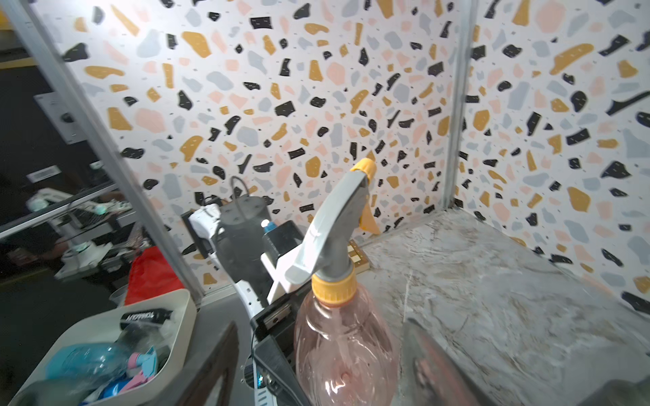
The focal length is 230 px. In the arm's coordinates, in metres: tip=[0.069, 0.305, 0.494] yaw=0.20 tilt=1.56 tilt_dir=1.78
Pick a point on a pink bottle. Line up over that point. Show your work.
Pink bottle: pixel (343, 352)
Going straight down, the gripper lands: below the picture
Gap right in the picture ≈ 0.004 m
Gap up in the picture ≈ 0.028 m
Picture right, in the arm's axes = (cos(yaw), sin(yaw)) = (cos(0.20), sin(0.20)) = (0.980, 0.199)
Picture up, in the arm's axes = (-sin(yaw), cos(yaw)) = (-0.199, 0.980)
Move = gap right * picture right + gap up * picture up = 0.004 * (0.980, 0.199) + 0.028 * (-0.199, 0.980) = (-0.002, 0.028) m
Goal = tip + move = (0.069, 0.305) + (-0.002, 0.028) = (0.067, 0.333) m
Length of the move = sqrt((-0.002)^2 + 0.028^2) = 0.028 m
Lined up to begin with (within 0.02 m)? 0.028 >= 0.02, so no
